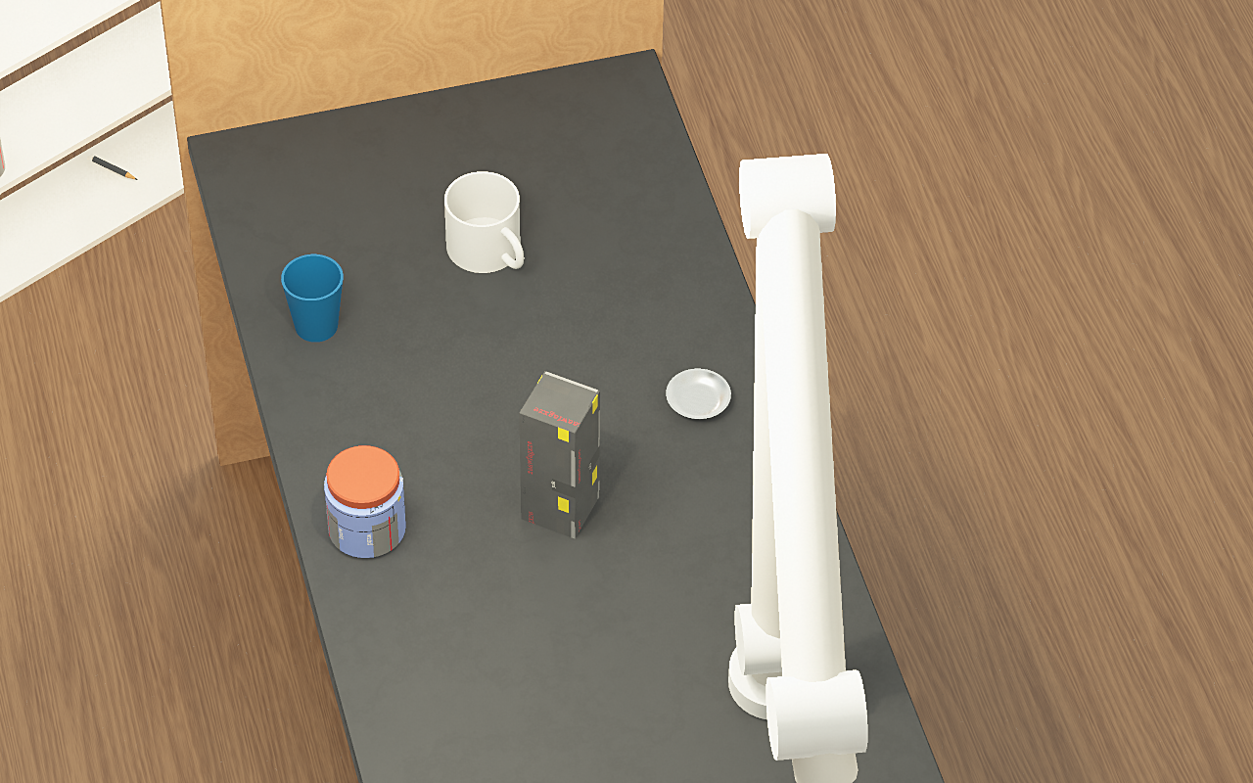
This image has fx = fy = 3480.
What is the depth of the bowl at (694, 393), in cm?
418.7
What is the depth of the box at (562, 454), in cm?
409.7
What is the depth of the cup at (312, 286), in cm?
412.0
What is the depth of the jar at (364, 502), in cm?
401.3
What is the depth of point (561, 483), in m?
3.930
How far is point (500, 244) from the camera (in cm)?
422.5
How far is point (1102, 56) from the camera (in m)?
5.449
